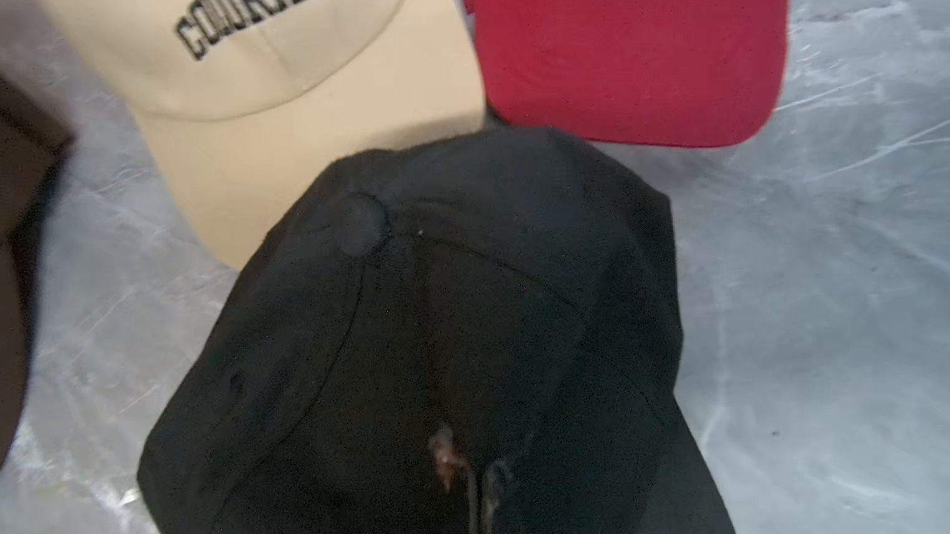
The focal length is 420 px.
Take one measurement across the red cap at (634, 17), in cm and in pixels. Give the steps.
Real size ≈ 15.6 cm
Opposite edges: (476, 17), (786, 17)
Size in the image = 786 - 476 = 310 px
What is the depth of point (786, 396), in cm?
18.7
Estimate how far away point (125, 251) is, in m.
0.235
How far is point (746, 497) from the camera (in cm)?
17.9
